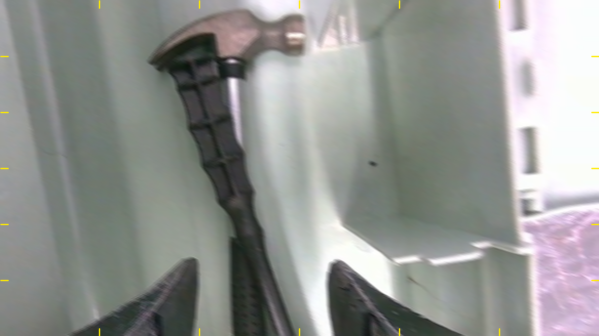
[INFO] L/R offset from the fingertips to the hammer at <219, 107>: 2.2 cm left.
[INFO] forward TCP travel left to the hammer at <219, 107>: 9.3 cm.
